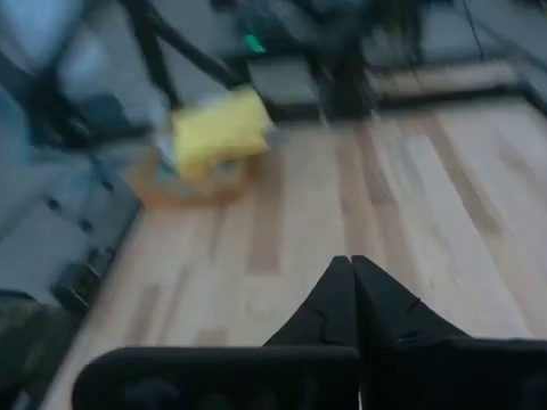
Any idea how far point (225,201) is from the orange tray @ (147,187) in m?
approximately 0.127 meters
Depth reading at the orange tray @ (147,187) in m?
approximately 0.588 meters
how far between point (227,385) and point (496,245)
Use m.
approximately 0.459 meters
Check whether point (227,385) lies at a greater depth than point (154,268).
nope
